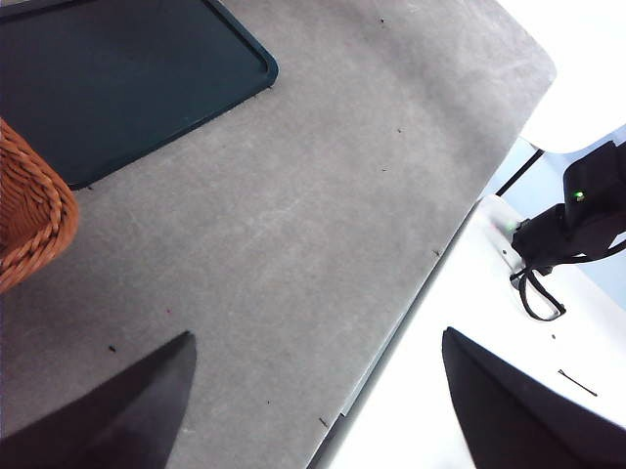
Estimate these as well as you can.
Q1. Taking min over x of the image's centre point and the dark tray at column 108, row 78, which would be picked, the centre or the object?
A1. the object

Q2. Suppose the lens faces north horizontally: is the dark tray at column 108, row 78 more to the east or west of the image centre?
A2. west

